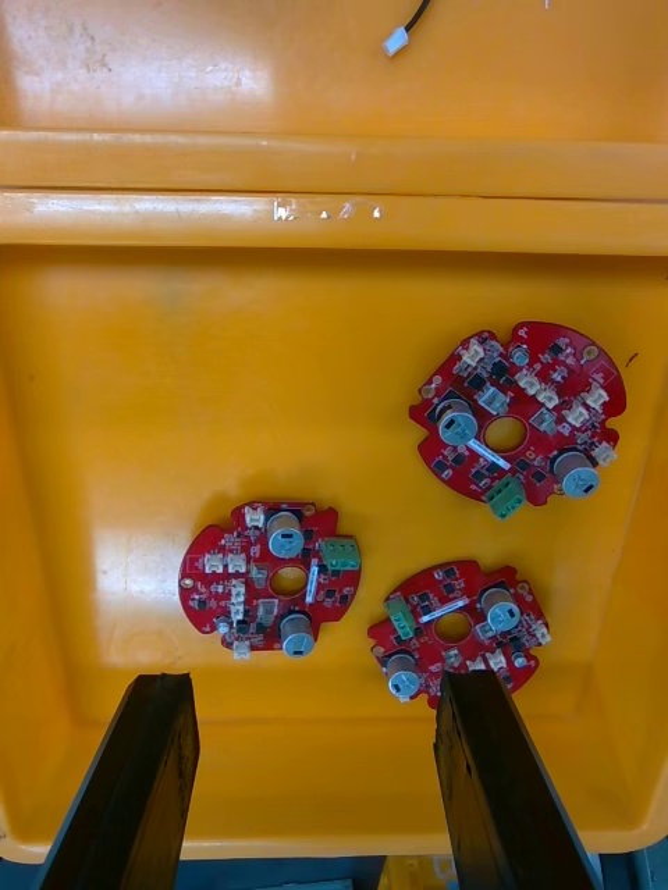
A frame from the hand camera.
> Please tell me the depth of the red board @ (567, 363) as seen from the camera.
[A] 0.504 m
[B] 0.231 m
B
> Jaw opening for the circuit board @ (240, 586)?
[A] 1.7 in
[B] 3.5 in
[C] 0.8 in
B
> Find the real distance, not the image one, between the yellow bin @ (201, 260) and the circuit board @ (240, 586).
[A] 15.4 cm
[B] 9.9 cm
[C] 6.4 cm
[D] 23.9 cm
A
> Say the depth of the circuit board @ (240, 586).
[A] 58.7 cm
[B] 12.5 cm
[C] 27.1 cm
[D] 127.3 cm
C
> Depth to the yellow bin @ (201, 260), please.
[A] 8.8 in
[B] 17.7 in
A
